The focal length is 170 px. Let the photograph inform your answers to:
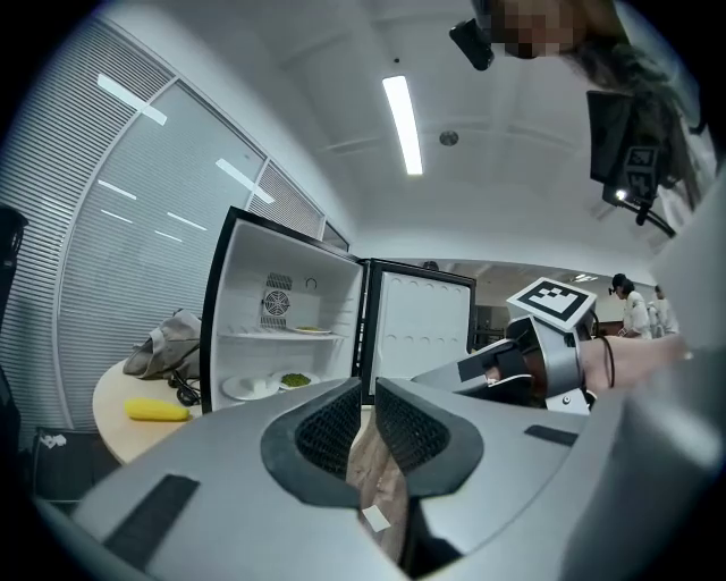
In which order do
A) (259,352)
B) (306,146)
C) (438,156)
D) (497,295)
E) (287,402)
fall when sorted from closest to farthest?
(287,402) < (259,352) < (306,146) < (438,156) < (497,295)

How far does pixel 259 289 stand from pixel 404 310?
0.466 meters

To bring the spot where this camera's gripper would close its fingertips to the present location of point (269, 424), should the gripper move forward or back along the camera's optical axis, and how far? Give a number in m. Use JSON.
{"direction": "back", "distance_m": 0.057}

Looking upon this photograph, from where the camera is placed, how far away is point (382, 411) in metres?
0.096

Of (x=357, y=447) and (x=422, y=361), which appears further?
(x=422, y=361)

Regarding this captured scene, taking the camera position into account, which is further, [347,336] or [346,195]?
[346,195]

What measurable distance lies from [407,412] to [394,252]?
2932 millimetres

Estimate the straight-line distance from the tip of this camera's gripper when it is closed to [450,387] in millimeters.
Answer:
63

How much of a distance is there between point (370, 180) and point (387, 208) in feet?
1.934

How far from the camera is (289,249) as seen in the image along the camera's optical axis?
419 mm

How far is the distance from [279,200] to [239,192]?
46.6 cm

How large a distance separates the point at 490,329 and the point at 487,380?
18.455 feet

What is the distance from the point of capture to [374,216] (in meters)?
3.078

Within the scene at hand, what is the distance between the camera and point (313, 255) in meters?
0.464

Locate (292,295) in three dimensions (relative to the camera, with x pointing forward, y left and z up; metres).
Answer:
(0.578, 0.259, -0.015)

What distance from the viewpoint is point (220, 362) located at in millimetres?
394

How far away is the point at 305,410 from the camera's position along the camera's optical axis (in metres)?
0.066

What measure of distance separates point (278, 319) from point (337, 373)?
0.268 metres

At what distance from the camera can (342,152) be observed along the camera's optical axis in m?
2.219

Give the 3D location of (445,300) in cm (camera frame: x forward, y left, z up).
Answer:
(55.1, -27.2, -2.9)

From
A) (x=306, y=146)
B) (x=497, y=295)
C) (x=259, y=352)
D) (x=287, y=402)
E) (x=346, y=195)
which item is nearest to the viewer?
(x=287, y=402)

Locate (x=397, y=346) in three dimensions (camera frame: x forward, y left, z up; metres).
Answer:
(0.505, -0.099, -0.169)

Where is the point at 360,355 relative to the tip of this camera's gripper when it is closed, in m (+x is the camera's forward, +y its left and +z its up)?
(0.383, 0.023, -0.139)

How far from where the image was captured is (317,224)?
2.158 meters

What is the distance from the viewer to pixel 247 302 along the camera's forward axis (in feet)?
1.545

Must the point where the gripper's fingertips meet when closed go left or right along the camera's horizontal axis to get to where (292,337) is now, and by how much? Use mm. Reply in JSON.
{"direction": "left", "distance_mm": 195}

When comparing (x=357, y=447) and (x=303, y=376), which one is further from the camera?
(x=303, y=376)
